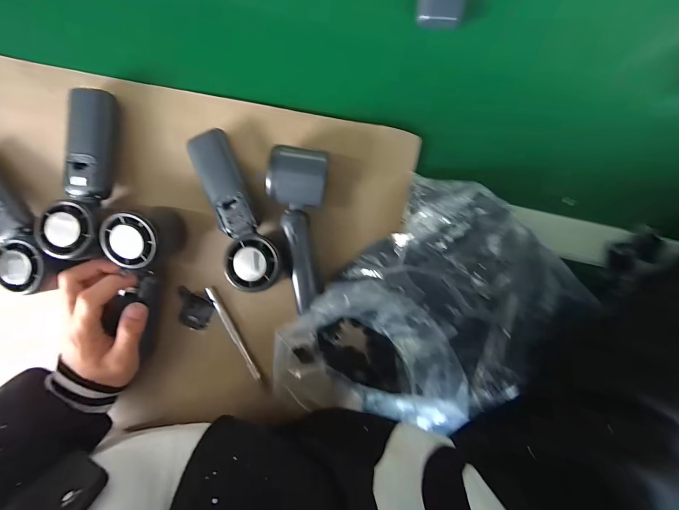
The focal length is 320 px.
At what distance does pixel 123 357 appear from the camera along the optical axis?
1.033 feet

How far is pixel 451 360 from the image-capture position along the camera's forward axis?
0.33 metres

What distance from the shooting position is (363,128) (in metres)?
0.34

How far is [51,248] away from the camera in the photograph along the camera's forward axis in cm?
29.6

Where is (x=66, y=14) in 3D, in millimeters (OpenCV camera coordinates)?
(-308, -272, 364)

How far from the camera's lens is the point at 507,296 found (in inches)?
12.11

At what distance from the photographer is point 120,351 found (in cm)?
31.0

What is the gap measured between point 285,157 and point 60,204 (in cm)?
21.0

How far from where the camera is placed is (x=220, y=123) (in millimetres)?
332

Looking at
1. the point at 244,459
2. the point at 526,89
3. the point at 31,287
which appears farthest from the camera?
the point at 526,89

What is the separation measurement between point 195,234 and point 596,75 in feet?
2.13

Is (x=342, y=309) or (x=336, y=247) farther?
(x=336, y=247)

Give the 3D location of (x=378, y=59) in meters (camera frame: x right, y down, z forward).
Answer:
(0.086, -0.426, 0.703)

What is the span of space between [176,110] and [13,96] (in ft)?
0.58

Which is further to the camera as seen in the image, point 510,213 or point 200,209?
point 200,209

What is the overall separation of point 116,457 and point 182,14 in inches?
19.46

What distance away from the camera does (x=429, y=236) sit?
0.32 m

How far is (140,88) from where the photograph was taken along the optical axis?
334 mm

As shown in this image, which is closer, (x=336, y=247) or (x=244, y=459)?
(x=244, y=459)

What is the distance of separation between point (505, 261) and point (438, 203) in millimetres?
85

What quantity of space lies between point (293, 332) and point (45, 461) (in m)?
0.22

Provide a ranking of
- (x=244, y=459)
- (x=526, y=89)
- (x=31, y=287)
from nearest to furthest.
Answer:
(x=244, y=459) → (x=31, y=287) → (x=526, y=89)

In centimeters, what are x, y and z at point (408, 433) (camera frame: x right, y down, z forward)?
(5.3, 13.8, 25.0)
